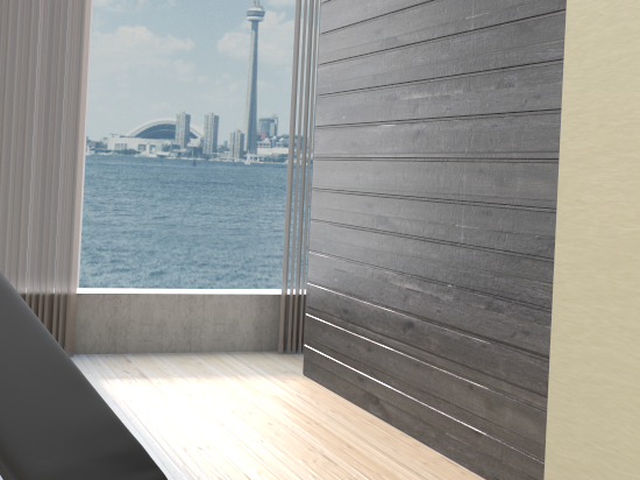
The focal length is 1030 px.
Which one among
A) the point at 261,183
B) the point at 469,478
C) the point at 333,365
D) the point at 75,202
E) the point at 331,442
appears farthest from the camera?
the point at 261,183

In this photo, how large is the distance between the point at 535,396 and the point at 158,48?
32859mm

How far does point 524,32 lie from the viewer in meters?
2.75

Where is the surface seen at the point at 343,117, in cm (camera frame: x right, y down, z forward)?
(9, -47, 391)

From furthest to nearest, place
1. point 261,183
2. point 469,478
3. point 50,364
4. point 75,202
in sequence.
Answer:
point 261,183
point 75,202
point 469,478
point 50,364

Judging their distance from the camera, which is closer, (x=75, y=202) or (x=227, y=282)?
(x=75, y=202)

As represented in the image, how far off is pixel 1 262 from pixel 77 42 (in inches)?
38.0

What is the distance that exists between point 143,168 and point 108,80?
10.5 ft

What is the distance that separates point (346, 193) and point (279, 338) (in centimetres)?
107

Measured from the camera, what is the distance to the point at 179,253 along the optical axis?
3456 cm

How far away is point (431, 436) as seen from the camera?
3.21 meters

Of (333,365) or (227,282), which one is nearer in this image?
(333,365)

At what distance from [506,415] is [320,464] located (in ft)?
1.81

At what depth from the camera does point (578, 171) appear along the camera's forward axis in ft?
3.43

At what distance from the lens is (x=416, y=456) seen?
10.2 ft

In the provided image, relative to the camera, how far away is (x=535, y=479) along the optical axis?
2.68 meters

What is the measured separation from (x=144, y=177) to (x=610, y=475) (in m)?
34.2

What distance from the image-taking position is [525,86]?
274 cm

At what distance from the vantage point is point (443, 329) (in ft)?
10.3

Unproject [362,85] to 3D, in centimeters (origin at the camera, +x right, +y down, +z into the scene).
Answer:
(16, -57, 376)

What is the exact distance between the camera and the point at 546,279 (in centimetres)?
264

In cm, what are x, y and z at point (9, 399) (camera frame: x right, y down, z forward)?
(-67, 34, 227)

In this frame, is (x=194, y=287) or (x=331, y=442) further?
(x=194, y=287)
